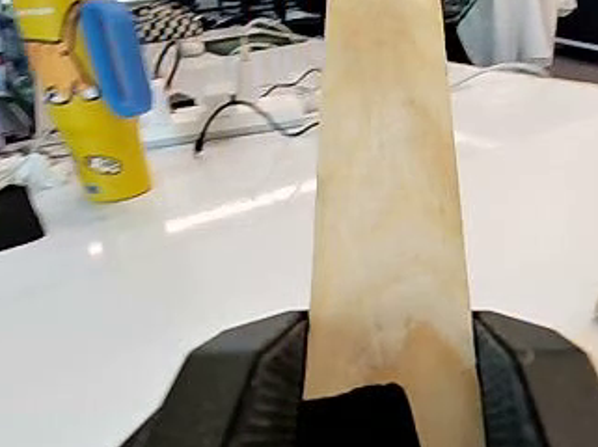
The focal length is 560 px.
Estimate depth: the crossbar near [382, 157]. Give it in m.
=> 0.116 meters
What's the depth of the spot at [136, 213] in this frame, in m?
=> 0.597 meters
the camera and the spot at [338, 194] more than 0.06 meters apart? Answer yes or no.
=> yes
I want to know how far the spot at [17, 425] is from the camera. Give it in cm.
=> 32.2 centimeters
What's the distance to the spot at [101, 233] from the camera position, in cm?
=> 56.2 centimeters
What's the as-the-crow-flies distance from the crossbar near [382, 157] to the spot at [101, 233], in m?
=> 0.489 meters
